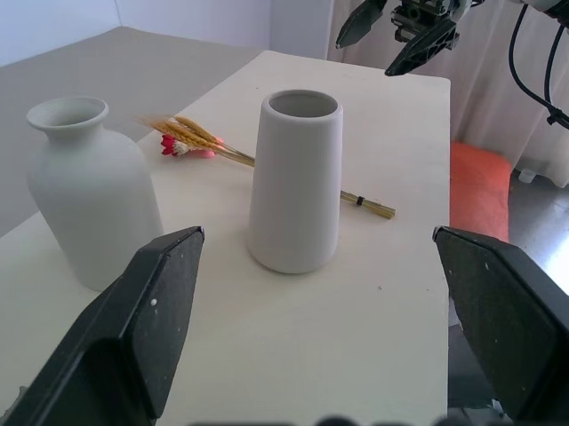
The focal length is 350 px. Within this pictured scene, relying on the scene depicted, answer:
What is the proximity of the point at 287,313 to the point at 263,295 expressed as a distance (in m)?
0.025

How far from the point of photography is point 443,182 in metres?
0.410

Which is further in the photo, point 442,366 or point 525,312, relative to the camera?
point 442,366

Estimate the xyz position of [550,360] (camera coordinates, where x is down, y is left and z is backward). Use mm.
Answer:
(26, -46, -60)

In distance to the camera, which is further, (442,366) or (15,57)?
(15,57)

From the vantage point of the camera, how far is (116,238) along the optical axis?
0.249m

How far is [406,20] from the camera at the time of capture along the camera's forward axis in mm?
343

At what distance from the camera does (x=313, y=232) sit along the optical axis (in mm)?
272

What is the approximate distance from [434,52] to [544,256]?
1344 mm

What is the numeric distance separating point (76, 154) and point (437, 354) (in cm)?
27.6

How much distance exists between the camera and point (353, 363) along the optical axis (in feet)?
0.792

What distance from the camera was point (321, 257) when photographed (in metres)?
0.293

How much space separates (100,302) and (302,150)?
18.5cm

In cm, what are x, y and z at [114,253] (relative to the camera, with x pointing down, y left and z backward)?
(2.9, 12.4, -25.5)

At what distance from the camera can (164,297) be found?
0.071m

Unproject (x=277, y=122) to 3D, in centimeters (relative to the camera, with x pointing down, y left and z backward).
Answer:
(-5.9, 0.4, -22.6)

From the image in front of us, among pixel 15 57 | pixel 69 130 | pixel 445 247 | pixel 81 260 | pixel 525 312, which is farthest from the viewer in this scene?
pixel 15 57

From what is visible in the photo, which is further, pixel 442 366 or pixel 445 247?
pixel 442 366

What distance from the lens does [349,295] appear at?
28.4 cm

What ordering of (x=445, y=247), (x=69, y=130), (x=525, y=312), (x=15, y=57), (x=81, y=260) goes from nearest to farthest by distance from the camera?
1. (x=525, y=312)
2. (x=445, y=247)
3. (x=69, y=130)
4. (x=81, y=260)
5. (x=15, y=57)

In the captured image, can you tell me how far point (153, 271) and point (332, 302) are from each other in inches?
8.88

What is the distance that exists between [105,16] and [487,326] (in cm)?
98.7

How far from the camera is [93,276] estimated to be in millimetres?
263
